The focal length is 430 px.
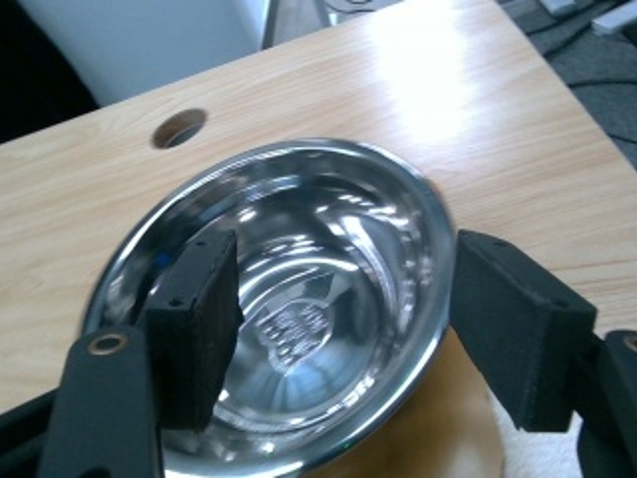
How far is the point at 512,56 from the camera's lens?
0.26 m

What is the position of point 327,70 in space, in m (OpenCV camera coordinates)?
(0.007, -0.126, 0.324)

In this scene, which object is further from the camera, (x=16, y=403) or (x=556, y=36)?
(x=556, y=36)

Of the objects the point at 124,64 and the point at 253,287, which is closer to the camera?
the point at 253,287

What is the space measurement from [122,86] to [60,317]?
1.66 meters

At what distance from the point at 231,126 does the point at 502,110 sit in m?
0.18

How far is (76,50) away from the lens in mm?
1522

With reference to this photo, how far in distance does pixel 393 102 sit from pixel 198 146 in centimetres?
14.0

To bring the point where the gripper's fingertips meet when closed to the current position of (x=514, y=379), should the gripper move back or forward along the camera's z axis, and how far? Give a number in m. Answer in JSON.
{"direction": "back", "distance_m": 0.034}

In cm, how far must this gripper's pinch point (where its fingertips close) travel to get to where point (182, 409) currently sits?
5.4

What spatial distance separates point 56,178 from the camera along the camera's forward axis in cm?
35.0

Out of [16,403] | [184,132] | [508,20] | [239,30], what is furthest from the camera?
[239,30]

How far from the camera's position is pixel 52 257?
280 millimetres

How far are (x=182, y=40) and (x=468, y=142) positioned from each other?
159.0 cm

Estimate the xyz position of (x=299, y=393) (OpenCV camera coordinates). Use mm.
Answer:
(-7, 59, 164)

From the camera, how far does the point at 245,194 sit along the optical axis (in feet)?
0.63

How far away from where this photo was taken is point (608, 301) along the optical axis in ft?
0.52

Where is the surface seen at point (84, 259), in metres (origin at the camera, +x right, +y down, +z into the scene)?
(-0.146, 0.013, 0.266)

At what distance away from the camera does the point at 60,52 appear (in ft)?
4.95

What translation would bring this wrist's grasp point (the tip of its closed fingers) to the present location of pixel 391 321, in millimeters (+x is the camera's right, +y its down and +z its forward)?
(21, 25, 51)

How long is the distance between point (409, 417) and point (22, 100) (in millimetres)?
1595

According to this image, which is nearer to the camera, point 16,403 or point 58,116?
point 16,403

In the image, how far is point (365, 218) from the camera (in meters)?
0.18

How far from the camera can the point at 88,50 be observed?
60.14 inches

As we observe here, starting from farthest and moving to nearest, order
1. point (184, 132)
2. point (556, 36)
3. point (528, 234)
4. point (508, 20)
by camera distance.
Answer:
point (556, 36) → point (184, 132) → point (508, 20) → point (528, 234)

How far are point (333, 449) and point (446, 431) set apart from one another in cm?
6.7

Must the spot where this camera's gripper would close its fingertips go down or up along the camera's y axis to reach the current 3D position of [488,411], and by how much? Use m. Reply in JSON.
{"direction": "down", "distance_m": 0.050}
